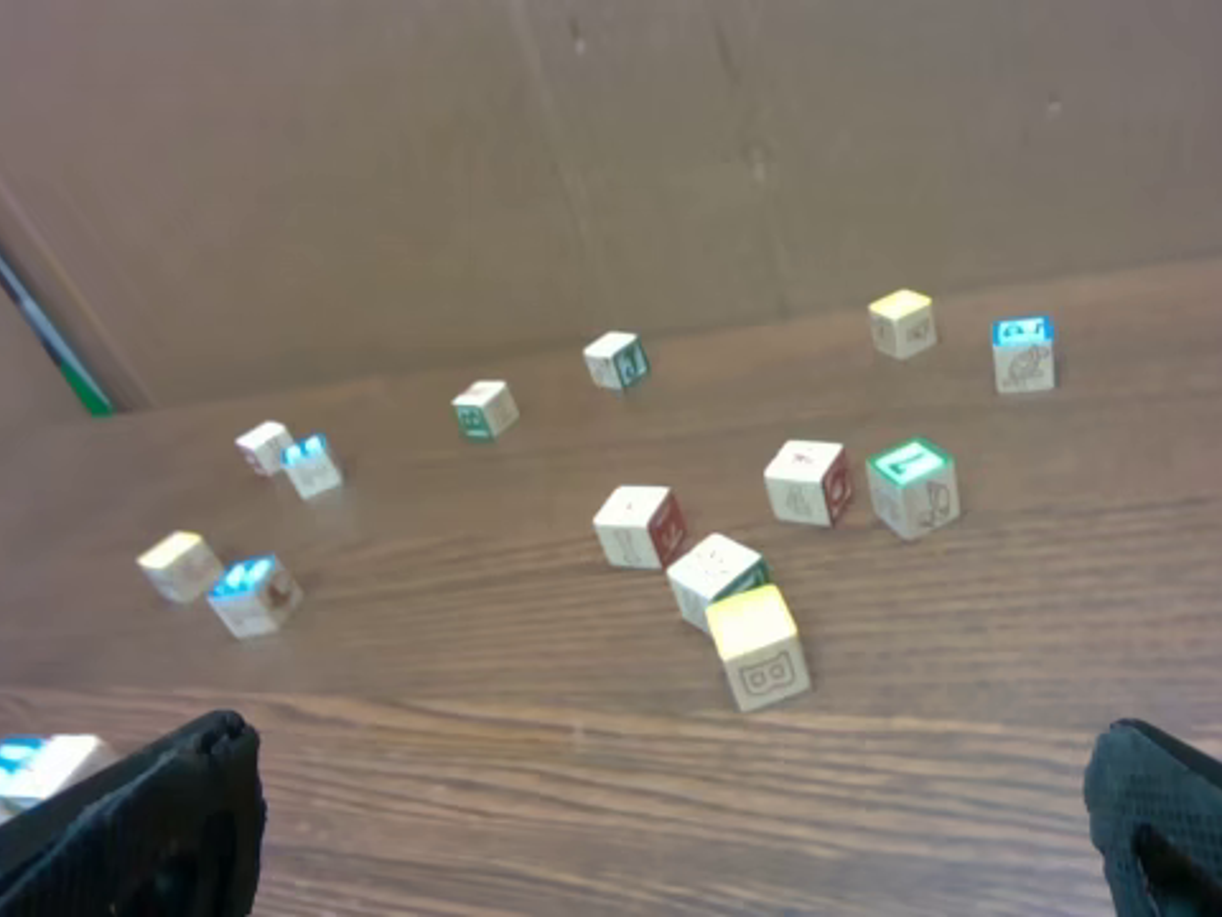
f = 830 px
What would you say the width of the white printed cube at pixel column 915, row 505 is? I need it in meters. Round it. approx. 0.04m
Estimate the distance between the camera and the yellow cube at pixel column 749, row 620. I need it in meters. Round it. approx. 0.31m
The yellow cube at pixel column 749, row 620: how wide? I need it in meters. Round it. approx. 0.03m
Let me know the length of the yellow cube at pixel column 749, row 620. I need it in meters. Round it. approx. 0.04m
To grasp the pale cube at pixel column 637, row 520, what opening width is needed? I need it in meters. Round it. approx. 0.04m
